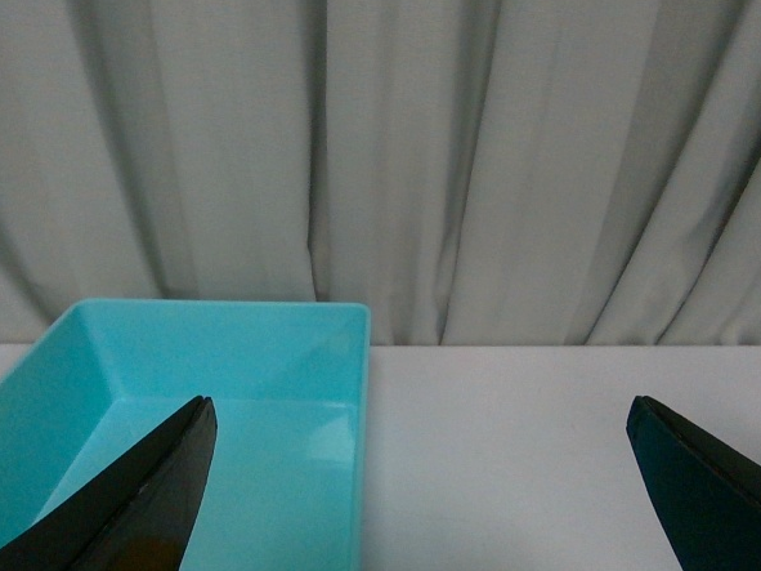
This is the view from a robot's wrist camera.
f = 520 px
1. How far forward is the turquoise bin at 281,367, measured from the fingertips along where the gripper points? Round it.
0.27 m
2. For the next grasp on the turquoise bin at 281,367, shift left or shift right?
Left
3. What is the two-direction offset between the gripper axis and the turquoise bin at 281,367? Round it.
Left by 0.08 m and down by 0.21 m
